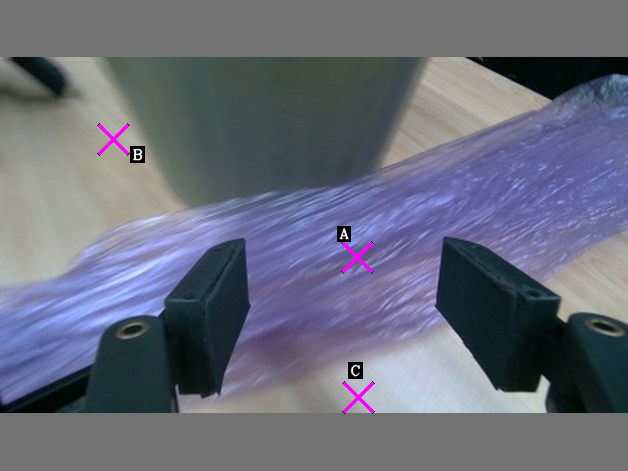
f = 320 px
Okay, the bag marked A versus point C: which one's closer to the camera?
Point C.
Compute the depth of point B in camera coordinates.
23.6 cm.
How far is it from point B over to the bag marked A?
19.8 cm.
